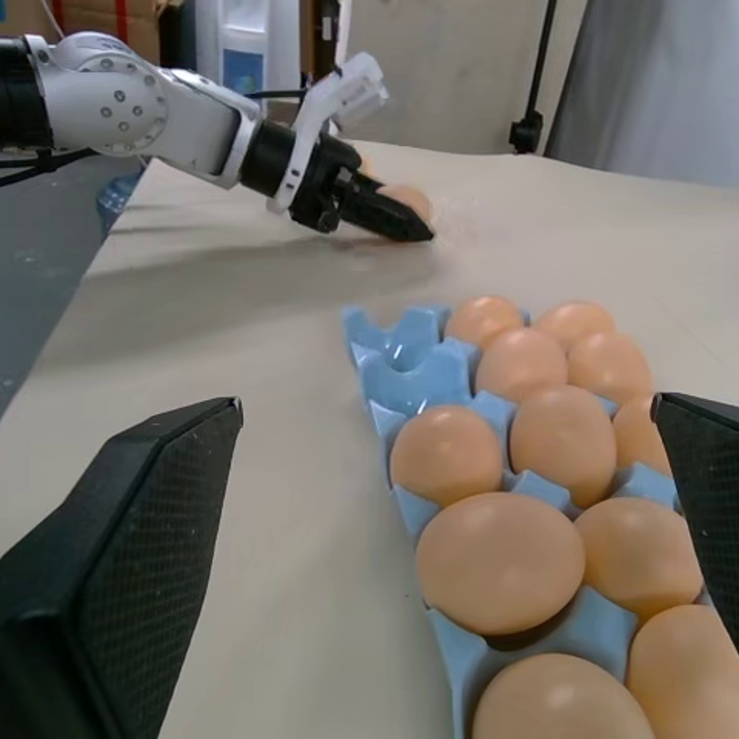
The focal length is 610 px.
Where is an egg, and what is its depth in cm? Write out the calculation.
Pixel: (501, 562)
Edges: (416, 564), (584, 564)
Size in pixels = 584 - 416 = 168 px
True size ≈ 5.3 cm
Depth = focal length * true size / size in pixels = 610 * 5.3 / 168 = 19.2 cm
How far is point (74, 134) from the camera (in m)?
0.34
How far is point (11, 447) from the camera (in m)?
0.27
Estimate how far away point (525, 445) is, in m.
0.24
